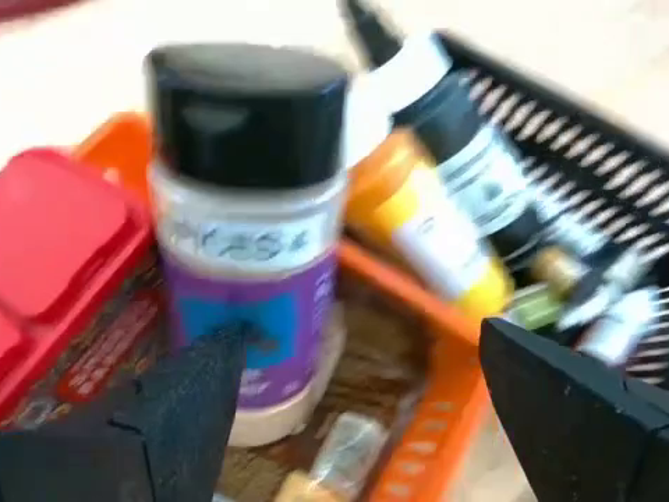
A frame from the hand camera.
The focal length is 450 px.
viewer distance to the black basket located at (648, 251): 17.5 cm
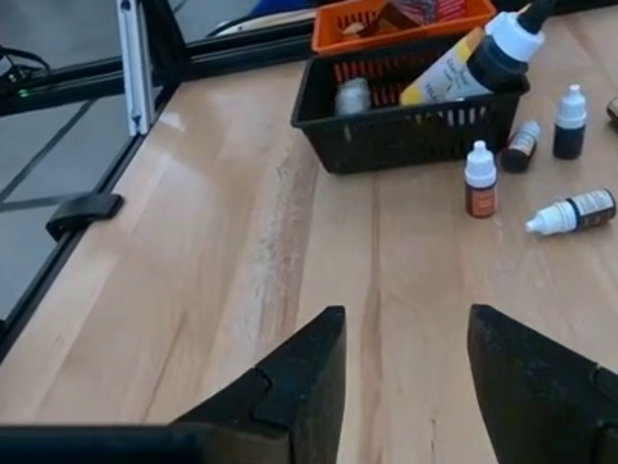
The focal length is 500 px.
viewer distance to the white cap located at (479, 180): 28.5 cm
